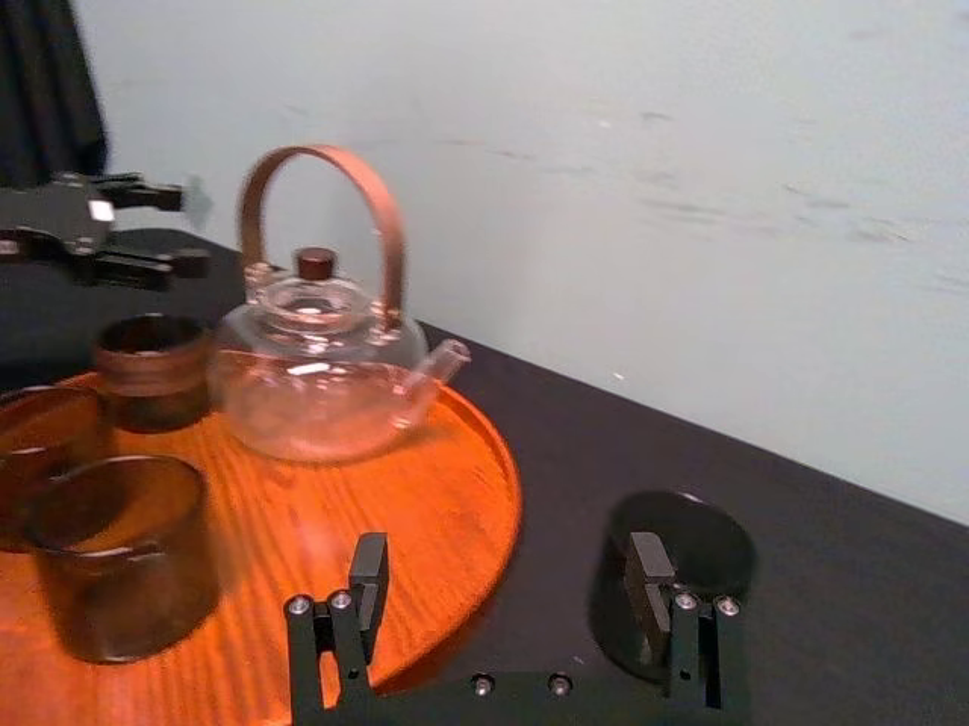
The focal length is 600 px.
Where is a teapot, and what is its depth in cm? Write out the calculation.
Pixel: (321, 369)
Endpoints: (245, 185), (378, 452)
Span in pixels = √((378 − 245)² + (452 − 185)²) = 298 px
Physical span ≈ 18.8 cm
Depth = focal length × physical span ÷ span in pixels = 600 × 18.8 ÷ 298 = 37.9 cm
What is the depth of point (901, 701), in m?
0.264
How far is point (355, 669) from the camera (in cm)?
14.1
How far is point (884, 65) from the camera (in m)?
0.351
